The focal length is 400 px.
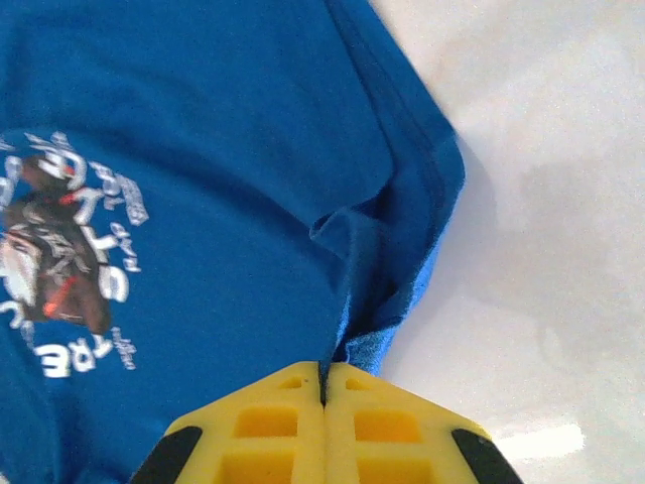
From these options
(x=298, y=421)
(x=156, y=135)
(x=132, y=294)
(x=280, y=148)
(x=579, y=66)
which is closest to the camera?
(x=298, y=421)

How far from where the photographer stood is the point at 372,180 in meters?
0.188

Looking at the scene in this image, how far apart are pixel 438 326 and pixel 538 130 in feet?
0.312

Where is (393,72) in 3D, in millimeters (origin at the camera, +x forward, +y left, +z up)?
(180, -33, 78)

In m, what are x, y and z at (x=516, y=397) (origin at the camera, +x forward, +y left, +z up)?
(0.174, -0.087, -0.069)

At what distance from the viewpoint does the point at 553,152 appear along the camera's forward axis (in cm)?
15.6

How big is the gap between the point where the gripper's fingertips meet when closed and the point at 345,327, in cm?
2.7

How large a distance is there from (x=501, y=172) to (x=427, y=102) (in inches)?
1.73

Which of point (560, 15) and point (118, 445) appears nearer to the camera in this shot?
point (560, 15)

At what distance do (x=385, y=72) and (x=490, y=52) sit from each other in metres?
0.045

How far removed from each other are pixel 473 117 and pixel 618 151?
0.180ft

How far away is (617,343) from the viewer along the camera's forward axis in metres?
0.154

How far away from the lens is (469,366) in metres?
0.183

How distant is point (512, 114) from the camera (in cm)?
16.2

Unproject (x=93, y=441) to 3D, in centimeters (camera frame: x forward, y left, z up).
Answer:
(34.8, 20.2, -17.6)

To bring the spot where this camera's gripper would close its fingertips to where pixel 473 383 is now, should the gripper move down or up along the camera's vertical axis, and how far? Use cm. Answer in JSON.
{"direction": "down", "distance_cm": 3.2}

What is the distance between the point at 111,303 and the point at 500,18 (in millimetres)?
314

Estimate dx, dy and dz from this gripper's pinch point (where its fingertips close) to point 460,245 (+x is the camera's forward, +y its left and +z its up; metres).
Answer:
(0.084, -0.062, 0.032)

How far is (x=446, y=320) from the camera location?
18.5 cm

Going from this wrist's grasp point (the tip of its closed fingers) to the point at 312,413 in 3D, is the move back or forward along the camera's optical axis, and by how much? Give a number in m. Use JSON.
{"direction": "back", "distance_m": 0.026}

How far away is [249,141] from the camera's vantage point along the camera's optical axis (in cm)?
22.3

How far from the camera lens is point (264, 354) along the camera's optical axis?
237 millimetres

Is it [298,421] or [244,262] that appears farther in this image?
[244,262]

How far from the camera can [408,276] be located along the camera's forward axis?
0.562ft

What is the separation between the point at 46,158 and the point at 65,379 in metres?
0.196

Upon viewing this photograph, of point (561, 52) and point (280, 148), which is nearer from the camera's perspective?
point (561, 52)

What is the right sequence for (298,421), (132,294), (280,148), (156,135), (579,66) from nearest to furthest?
1. (298,421)
2. (579,66)
3. (280,148)
4. (156,135)
5. (132,294)
